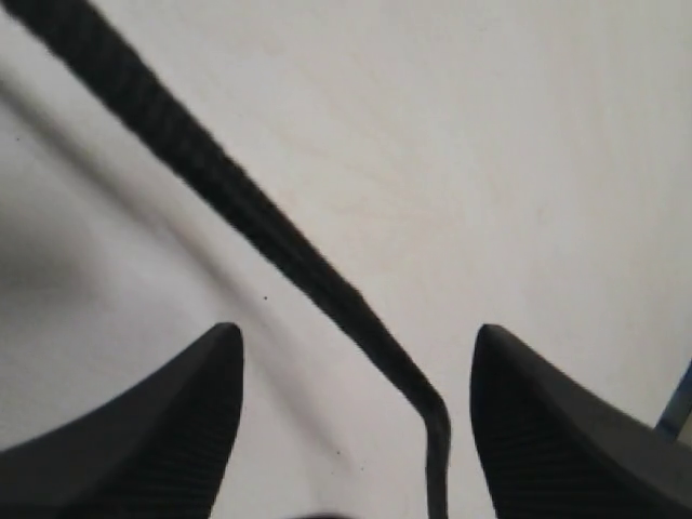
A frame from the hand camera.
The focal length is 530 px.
What is the distance between the camera and the spot at pixel (49,461)?
[a] 0.17 m [b] 0.06 m [c] 0.27 m [d] 0.10 m
-> b
Give an estimate of the distance between the spot at pixel (216,345) and the spot at pixel (450,473).
[a] 0.43 m [b] 0.14 m [c] 0.76 m [d] 0.24 m
-> d
what depth is the spot at pixel (395,252) at
[a] 0.64 m [b] 0.45 m [c] 0.32 m [d] 0.22 m
-> d
Would the spot at pixel (450,473) be farther from the viewpoint than the spot at pixel (681,160)?
[a] No [b] Yes
-> a
Quick one: the spot at pixel (216,345) nearer the lens than the spot at pixel (391,280)?
[a] Yes [b] No
-> a
Between the spot at pixel (49,461) and the spot at pixel (395,252), what's the distance?
[a] 1.49 m [b] 0.17 m [c] 0.35 m [d] 0.73 m
-> b
what's the real distance the spot at pixel (391,280) to the spot at pixel (616,216)
[a] 0.05 m [b] 0.10 m [c] 0.21 m
-> c
